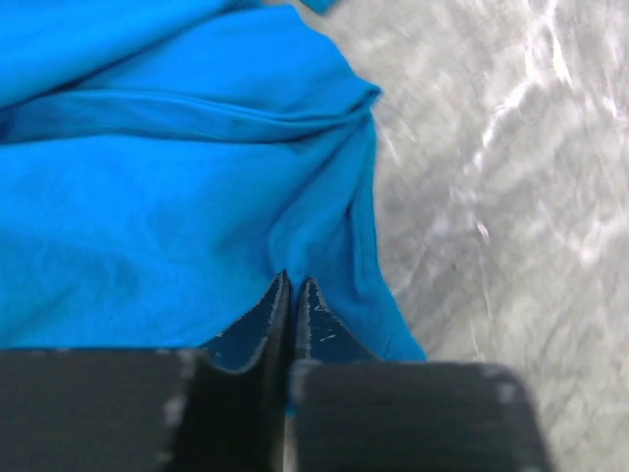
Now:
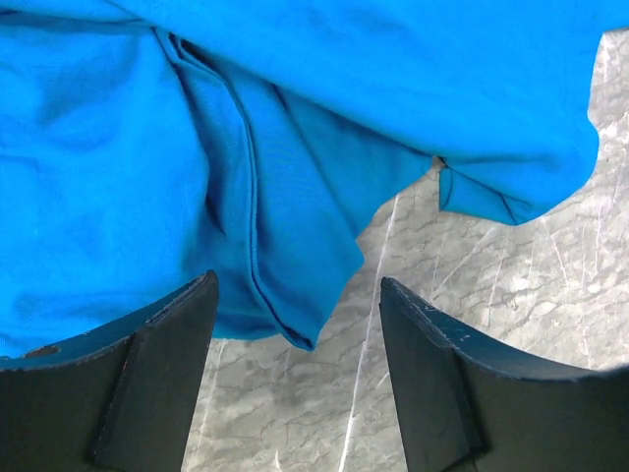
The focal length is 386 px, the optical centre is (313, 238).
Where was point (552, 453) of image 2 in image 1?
on the gripper
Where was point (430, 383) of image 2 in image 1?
on the gripper
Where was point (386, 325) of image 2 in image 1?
on the gripper
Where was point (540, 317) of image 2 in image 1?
out of view
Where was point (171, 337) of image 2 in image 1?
on the gripper
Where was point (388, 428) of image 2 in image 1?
out of view
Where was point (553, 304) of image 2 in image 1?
out of view
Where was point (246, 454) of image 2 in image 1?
out of view
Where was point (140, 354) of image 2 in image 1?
on the gripper
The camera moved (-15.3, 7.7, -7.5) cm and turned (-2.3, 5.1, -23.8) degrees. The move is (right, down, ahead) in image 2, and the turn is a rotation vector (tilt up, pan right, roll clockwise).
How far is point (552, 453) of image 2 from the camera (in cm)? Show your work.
In image 1: it moves with the camera, so can't triangulate
Estimated depth ~ 4.8 cm
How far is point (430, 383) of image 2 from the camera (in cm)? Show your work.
In image 1: it moves with the camera, so can't triangulate
Estimated depth ~ 8.7 cm
